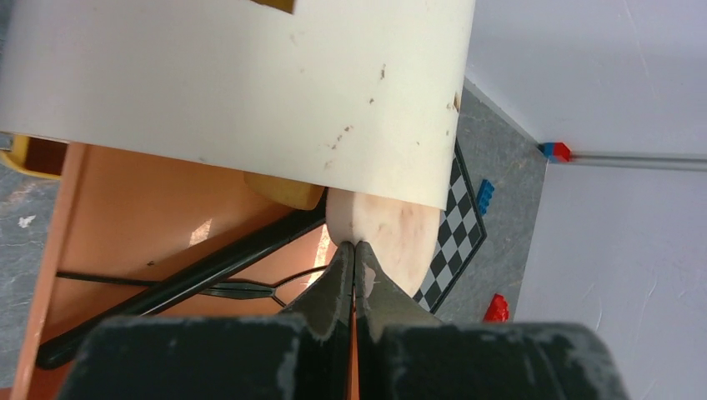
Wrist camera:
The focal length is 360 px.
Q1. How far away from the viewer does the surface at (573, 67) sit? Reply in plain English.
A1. About 20.6 inches from the camera.

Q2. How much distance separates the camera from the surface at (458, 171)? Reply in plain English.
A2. Looks like 23.1 inches.

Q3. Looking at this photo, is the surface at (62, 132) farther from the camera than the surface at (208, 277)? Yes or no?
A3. No

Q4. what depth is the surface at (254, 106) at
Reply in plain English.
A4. It's 4.4 inches away.

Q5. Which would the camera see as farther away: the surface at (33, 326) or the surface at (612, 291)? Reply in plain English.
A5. I'd go with the surface at (612, 291).

